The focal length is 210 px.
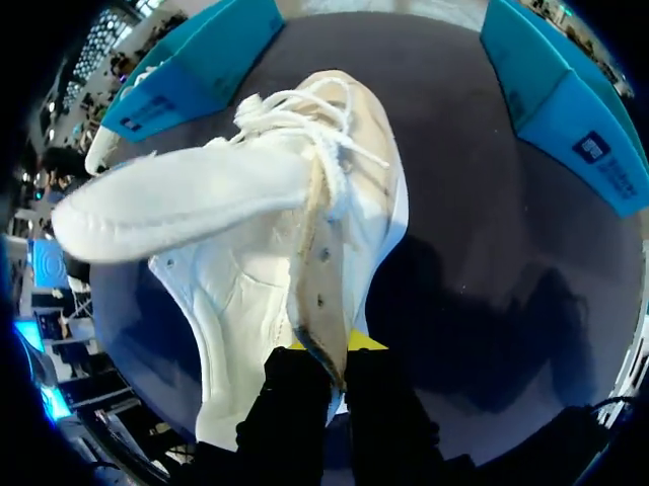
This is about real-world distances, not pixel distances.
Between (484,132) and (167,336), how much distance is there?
520 mm

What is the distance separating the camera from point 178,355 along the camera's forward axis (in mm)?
224

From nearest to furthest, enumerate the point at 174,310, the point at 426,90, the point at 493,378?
the point at 493,378, the point at 426,90, the point at 174,310

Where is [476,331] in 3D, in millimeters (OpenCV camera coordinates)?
(138, 83, 171)

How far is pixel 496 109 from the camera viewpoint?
0.589 ft

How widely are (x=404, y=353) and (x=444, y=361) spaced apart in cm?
4.6

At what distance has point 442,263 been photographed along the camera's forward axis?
0.182 m

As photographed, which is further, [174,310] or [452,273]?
[174,310]

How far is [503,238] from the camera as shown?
6.78 inches

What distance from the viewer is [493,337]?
166 mm

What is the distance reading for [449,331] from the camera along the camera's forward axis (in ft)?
0.577

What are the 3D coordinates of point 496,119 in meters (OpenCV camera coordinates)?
(0.203, -0.166, 0.179)

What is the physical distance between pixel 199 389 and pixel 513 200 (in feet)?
1.579

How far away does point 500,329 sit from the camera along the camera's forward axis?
0.542 ft

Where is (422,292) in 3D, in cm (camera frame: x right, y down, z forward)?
(7.7, 4.0, 18.4)

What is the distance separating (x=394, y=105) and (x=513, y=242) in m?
0.202

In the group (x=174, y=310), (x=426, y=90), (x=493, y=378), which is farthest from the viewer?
(x=174, y=310)

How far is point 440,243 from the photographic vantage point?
18.4 centimetres

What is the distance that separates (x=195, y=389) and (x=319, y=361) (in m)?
0.304

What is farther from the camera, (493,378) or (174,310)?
(174,310)

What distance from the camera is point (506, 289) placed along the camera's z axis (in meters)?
0.168

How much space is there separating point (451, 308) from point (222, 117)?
15.20 inches

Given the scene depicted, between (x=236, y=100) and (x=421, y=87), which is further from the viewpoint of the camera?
(x=236, y=100)
